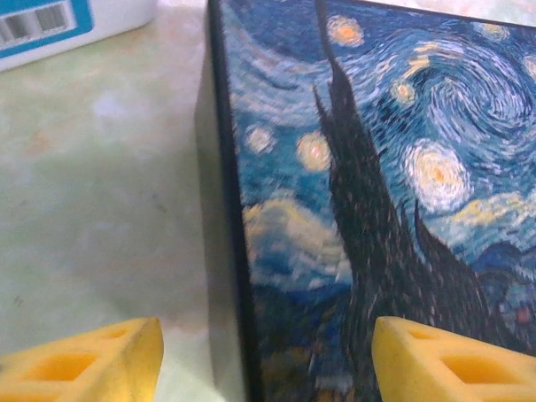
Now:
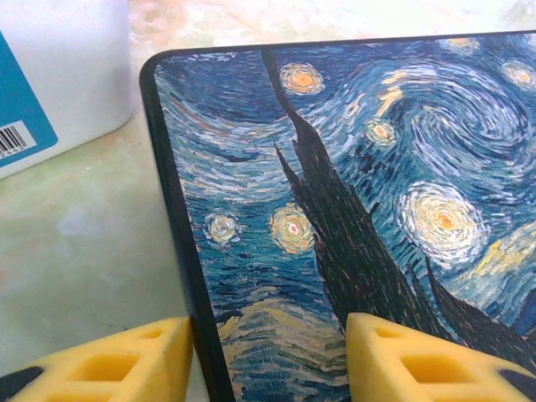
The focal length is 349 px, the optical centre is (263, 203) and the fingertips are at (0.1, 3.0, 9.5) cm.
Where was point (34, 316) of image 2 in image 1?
[78, 177]
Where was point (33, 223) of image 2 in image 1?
[70, 101]
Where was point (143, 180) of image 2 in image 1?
[165, 76]
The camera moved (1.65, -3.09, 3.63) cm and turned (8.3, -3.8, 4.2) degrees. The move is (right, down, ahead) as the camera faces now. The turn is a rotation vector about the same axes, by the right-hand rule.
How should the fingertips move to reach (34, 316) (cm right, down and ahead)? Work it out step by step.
Same point in image 1: (78, 177)
Lens distortion: small
Without the rotation = (78, 177) rotated by (-8.3, 3.8, -4.2) degrees = (107, 240)
Parallax in y = 240 − 316 = -76 px
Pixels from centre = 240 − 203 = 37 px
Depth = (focal length × move down − pixels from centre × move ahead) / parallax = (349 × (-3.09) − 37 × 3.63) / (-76) = (-1078.41 − 134.31) / (-76) = -1212.72 / (-76) = 16.0 cm
Right of the camera = (x − centre x) × depth / focal length = (34 − 263) × 16.0 / 349 = -10.5 cm
Down from the camera = (y − centre y) × depth / focal length = (316 − 203) × 16.0 / 349 = 5.2 cm
Offset = (right, down, depth) − fingertips = (-10.5, 5.2, 16.0) − (0.1, 3.0, 9.5) = (-10.6, 2.2, 6.5) cm
Between the fingers? no
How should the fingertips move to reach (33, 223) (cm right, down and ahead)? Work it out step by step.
Same point in image 1: (70, 101)
Lens distortion: small
Without the rotation = (70, 101) rotated by (-8.3, 3.8, -4.2) degrees = (99, 169)
Parallax in x = 99 − 33 = 66 px
Pixels from centre = 99 − 263 = -164 px
Depth = (focal length × move right − pixels from centre × move ahead) / parallax = (349 × 1.65 − (-164) × 3.63) / 66 = (575.85 − (-595.32)) / 66 = 1171.17 / 66 = 17.7 cm
Right of the camera = (x − centre x) × depth / focal length = (33 − 263) × 17.7 / 349 = -11.7 cm
Down from the camera = (y − centre y) × depth / focal length = (223 − 203) × 17.7 / 349 = 1.0 cm
Offset = (right, down, depth) − fingertips = (-11.7, 1.0, 17.7) − (0.1, 3.0, 9.5) = (-11.8, -2.0, 8.2) cm
Between the fingers? no
